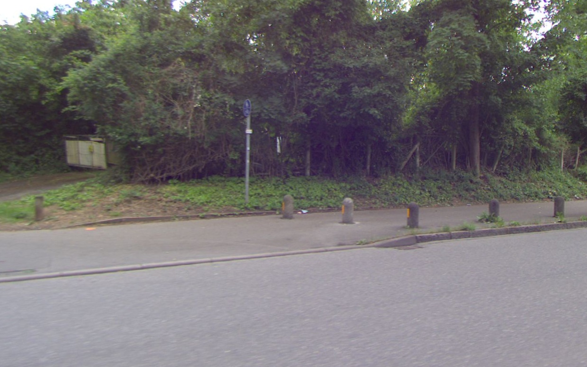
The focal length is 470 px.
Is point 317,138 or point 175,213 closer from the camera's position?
point 175,213

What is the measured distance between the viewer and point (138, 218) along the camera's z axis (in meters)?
10.6

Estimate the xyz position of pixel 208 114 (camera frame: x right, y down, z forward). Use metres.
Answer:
(-2.34, -1.87, 13.33)

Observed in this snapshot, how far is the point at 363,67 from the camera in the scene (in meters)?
12.9

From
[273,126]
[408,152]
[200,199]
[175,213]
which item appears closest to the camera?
[175,213]

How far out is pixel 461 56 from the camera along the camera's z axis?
11629 mm

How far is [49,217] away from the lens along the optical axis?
1050cm

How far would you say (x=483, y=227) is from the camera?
9.93 m

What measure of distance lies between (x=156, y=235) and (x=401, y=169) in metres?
9.66

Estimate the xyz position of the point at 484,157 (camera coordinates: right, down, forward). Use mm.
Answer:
(7781, -1002, 18334)

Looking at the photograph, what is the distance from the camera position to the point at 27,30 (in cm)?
1659

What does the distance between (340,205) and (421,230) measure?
6.80 feet

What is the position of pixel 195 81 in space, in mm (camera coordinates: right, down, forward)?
(-2608, -2674, 12921)

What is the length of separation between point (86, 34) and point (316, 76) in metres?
7.85

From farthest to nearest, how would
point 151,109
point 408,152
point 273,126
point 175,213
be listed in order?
1. point 408,152
2. point 273,126
3. point 151,109
4. point 175,213

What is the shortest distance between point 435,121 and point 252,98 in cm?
846

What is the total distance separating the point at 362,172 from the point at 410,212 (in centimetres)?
551

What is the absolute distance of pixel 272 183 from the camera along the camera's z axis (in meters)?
13.6

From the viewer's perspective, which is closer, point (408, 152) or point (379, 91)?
point (379, 91)

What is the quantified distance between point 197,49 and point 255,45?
6.13ft

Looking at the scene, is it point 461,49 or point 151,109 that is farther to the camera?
point 151,109

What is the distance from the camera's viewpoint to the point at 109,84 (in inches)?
517

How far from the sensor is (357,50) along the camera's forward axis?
13116 millimetres
